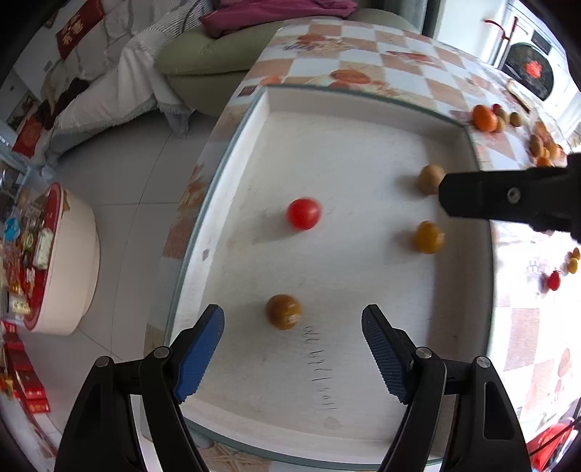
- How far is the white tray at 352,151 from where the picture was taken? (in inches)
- Depth: 7.0 inches.
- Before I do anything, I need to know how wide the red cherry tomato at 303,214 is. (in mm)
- Somewhere near 23 millimeters.
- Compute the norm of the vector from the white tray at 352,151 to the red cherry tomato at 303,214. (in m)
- About 0.084 meters apart.
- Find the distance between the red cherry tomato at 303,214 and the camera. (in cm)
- Somewhere near 14.4 centimeters.
